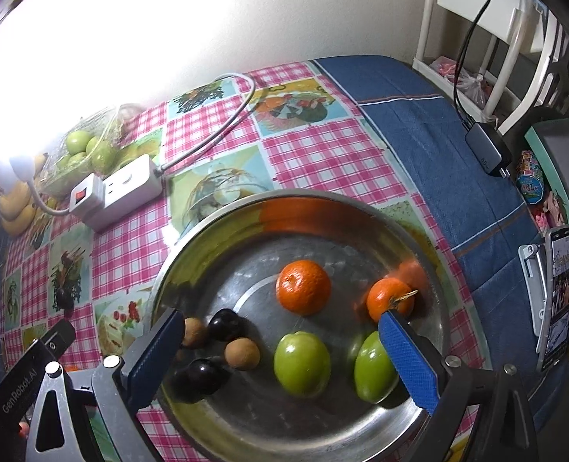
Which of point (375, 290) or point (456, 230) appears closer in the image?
point (375, 290)

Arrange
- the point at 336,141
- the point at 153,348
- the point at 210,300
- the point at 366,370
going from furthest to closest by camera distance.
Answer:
the point at 336,141
the point at 210,300
the point at 366,370
the point at 153,348

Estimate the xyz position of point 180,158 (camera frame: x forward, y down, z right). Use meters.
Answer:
(0.245, -0.085, -0.119)

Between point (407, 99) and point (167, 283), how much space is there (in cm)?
38.9

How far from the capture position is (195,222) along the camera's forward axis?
0.223 metres

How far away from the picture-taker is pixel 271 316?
18.1cm

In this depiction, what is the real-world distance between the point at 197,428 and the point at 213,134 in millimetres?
294

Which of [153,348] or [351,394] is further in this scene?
[351,394]

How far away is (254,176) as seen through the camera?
240 millimetres

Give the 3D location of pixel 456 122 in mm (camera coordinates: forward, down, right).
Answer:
(265, -169, 261)

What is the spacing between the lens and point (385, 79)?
314mm

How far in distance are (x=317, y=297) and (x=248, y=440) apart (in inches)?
5.13

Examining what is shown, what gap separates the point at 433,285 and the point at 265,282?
0.133 m

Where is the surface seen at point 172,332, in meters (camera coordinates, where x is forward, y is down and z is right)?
(0.090, 0.044, -0.049)

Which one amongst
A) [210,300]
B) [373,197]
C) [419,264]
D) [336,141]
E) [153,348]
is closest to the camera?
[153,348]

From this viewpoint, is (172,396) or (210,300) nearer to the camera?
(172,396)

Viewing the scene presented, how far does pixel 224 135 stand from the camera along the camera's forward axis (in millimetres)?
268

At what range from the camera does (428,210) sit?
0.683 ft

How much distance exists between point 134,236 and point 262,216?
150 millimetres

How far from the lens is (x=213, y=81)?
0.343m

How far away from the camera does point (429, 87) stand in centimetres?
30.8

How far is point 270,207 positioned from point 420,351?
0.498 ft

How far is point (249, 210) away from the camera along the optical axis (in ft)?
0.625
